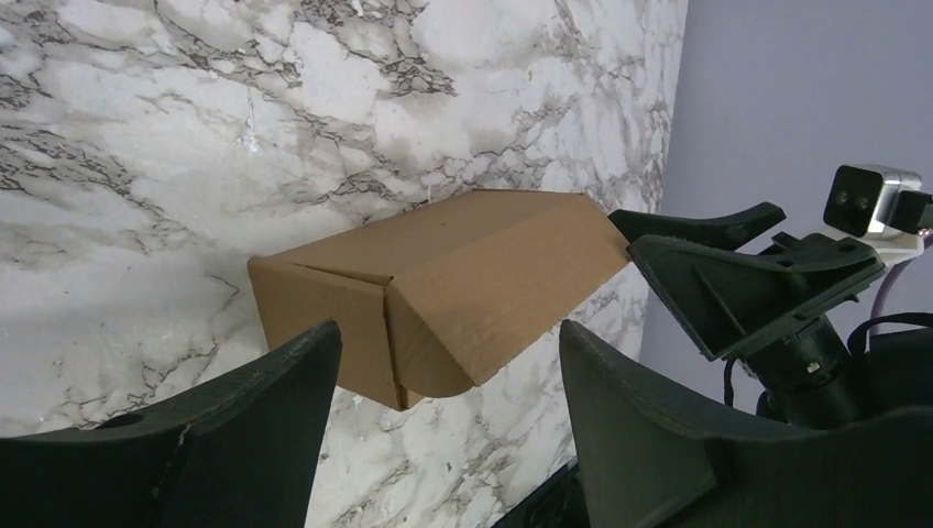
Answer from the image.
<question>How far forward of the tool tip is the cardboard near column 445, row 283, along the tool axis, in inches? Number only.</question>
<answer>1.3</answer>
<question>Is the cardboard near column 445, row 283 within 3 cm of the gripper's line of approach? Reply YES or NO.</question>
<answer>YES</answer>
